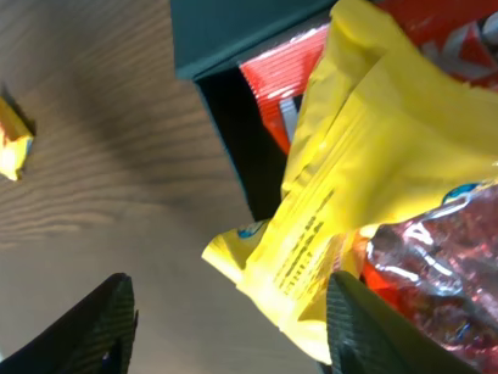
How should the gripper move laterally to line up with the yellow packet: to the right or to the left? right
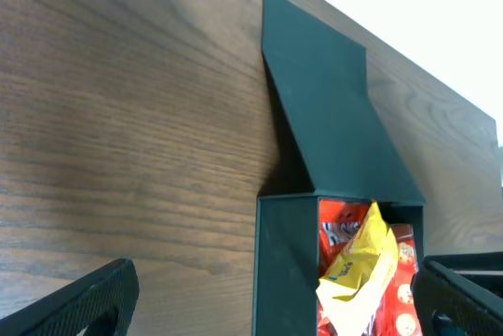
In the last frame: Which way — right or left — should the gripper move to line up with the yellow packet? right
